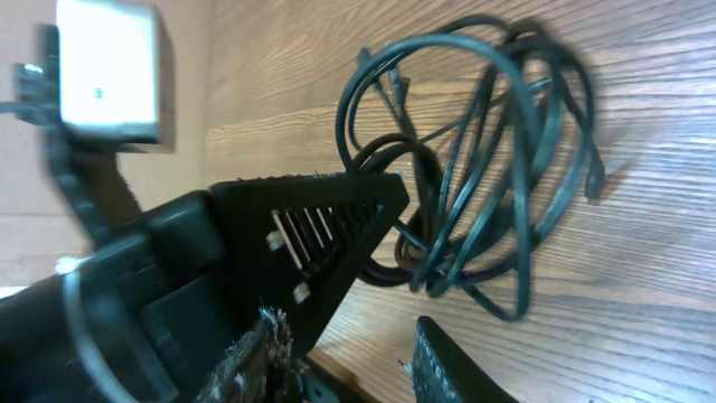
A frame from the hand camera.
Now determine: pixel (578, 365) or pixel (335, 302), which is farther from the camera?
I'd go with pixel (578, 365).
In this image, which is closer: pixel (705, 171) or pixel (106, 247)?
Pixel (106, 247) is nearer the lens.
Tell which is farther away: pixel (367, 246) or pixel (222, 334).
That would be pixel (367, 246).
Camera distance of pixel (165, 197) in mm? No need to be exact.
I'd say 897mm.
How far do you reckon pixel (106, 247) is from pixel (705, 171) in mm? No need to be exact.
approx 300mm
